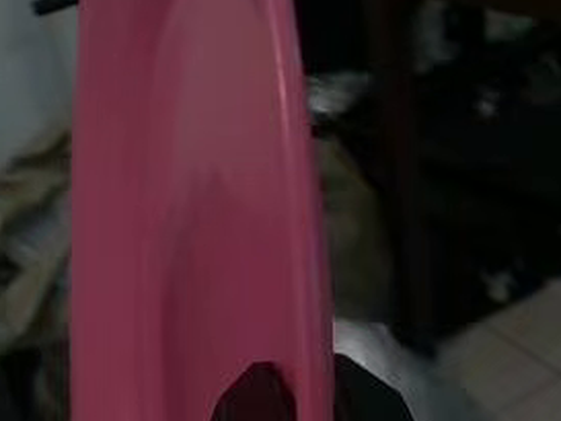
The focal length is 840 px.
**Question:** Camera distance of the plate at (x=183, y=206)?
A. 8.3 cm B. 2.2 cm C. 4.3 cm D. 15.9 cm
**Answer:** D.

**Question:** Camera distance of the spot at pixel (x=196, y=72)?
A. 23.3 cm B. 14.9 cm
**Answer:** B.

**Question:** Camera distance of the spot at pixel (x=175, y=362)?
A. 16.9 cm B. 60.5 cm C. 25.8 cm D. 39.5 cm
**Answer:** A.

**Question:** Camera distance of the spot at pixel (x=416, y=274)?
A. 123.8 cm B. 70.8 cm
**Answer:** A.

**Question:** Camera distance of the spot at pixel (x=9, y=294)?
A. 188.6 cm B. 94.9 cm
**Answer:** B.

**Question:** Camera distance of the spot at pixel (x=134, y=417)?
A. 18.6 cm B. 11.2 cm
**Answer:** A.

